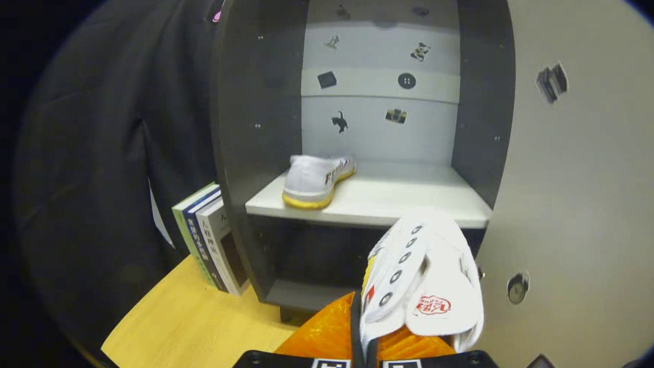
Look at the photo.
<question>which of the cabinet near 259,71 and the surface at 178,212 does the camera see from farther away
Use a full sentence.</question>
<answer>Out of the cabinet near 259,71 and the surface at 178,212, the one further from the camera is the surface at 178,212.</answer>
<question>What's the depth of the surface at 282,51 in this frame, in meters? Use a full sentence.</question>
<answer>The range from the camera to the surface at 282,51 is 0.379 m.</answer>
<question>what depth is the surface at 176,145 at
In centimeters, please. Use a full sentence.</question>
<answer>Relative to the camera, the surface at 176,145 sits at a depth of 68.9 cm.</answer>
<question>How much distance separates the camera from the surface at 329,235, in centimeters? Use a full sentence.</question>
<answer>Relative to the camera, the surface at 329,235 sits at a depth of 52.7 cm.</answer>
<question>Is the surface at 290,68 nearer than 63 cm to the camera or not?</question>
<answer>yes</answer>
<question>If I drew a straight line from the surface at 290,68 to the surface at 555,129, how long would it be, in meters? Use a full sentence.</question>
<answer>A straight line from the surface at 290,68 to the surface at 555,129 would be 0.448 m long.</answer>
